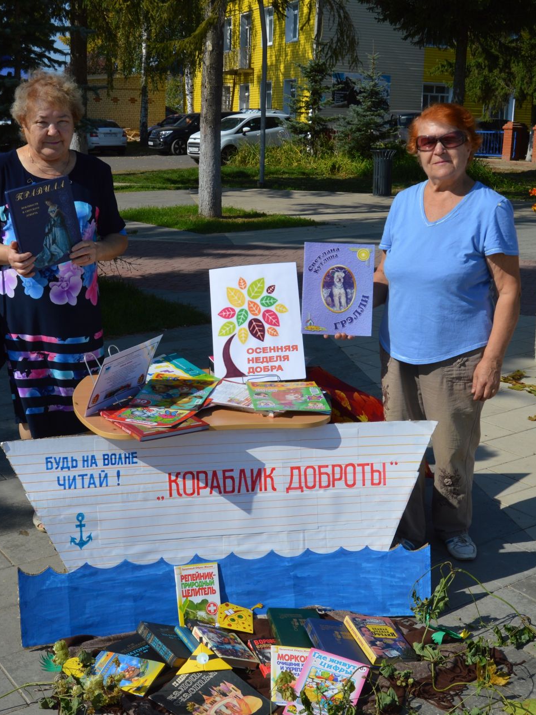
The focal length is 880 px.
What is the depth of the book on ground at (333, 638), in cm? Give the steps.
Edge pixels: (306, 620), (371, 663)
Actual size ~ 27.9 cm
Size in pixels = sqrt((371 - 306)**2 + (663 - 620)**2) = 78 px
Distance from the camera = focal length * actual size / size in pixels = 880 * 27.9 / 78 = 314.8 cm
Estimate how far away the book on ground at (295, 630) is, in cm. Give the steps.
Edge pixels: (267, 615), (319, 615)
Actual size ~ 19.3 cm
Size in pixels = 319 - 267 = 52 px
Distance from the camera = focal length * actual size / size in pixels = 880 * 19.3 / 52 = 326.6 cm
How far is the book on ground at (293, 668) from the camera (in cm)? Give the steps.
Edge pixels: (290, 646), (284, 705)
Actual size ~ 20.5 cm
Size in pixels = sqrt((290 - 284)**2 + (705 - 646)**2) = 59 px
Distance from the camera = focal length * actual size / size in pixels = 880 * 20.5 / 59 = 305.8 cm
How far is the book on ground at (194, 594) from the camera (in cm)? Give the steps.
Edge pixels: (203, 562), (203, 623)
Actual size ~ 23.5 cm
Size in pixels = 623 - 562 = 61 px
Distance from the camera = focal length * actual size / size in pixels = 880 * 23.5 / 61 = 339.0 cm
